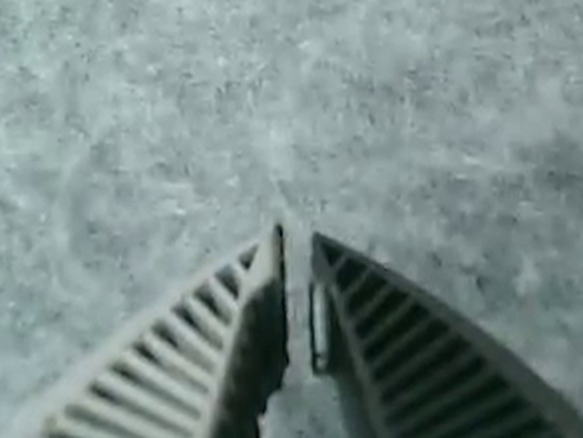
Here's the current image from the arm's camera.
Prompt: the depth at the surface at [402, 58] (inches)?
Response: 7.7 in.

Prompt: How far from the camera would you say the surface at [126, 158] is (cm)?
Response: 18.9 cm.

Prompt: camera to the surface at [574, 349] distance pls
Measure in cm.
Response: 17.0 cm.

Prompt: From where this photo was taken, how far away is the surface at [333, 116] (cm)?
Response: 19.0 cm.

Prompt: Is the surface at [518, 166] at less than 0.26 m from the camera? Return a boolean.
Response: True

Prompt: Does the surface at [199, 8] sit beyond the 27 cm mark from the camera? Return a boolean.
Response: False

